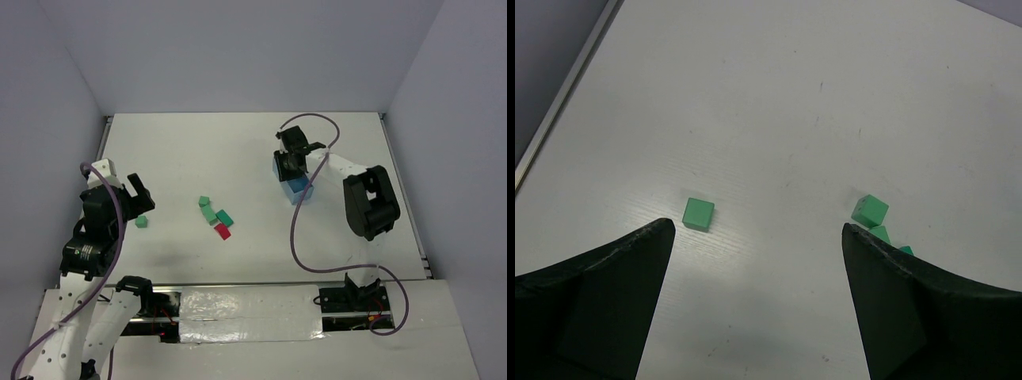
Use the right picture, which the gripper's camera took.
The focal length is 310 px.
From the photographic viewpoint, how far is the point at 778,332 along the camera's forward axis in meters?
0.357

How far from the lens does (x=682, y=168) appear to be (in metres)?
0.380

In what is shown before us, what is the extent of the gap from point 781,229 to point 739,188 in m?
0.072

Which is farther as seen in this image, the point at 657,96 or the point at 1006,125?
the point at 1006,125

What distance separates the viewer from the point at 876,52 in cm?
47.5

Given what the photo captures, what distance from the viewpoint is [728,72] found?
16.59 inches

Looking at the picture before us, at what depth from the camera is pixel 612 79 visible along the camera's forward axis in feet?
1.280

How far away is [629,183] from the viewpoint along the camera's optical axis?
1.197 ft

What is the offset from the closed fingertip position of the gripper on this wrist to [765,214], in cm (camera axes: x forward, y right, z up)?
(23.7, 0.3, -1.0)

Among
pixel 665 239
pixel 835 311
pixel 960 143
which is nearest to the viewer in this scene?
pixel 665 239

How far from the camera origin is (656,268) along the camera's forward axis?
0.428ft

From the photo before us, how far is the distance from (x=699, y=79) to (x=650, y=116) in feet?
0.265

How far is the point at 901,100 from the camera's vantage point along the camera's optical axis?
0.463 m

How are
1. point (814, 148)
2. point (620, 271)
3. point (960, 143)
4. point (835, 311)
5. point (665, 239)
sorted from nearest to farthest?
point (620, 271), point (665, 239), point (835, 311), point (814, 148), point (960, 143)

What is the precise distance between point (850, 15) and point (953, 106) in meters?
0.214

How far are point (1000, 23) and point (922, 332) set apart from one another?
2.238 ft

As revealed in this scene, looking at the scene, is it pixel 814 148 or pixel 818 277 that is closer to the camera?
pixel 818 277

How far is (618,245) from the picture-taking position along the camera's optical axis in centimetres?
10.6

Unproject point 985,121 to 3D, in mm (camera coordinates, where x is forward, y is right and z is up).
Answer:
(483, 341, 111)

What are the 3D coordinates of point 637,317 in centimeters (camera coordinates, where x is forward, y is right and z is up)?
(11.2, -4.7, -4.5)

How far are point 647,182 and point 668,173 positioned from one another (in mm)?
26

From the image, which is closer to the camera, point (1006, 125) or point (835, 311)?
point (835, 311)

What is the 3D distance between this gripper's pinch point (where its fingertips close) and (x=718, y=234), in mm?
230

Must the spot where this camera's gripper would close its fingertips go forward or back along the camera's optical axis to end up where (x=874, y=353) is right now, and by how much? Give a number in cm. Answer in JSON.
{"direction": "back", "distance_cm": 4.7}

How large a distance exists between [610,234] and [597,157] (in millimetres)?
92

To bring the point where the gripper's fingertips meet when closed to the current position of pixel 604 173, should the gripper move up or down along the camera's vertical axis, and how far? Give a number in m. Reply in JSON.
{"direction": "up", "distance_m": 0.039}

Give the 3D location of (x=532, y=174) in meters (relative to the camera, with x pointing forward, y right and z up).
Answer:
(0.348, -0.267, 0.021)
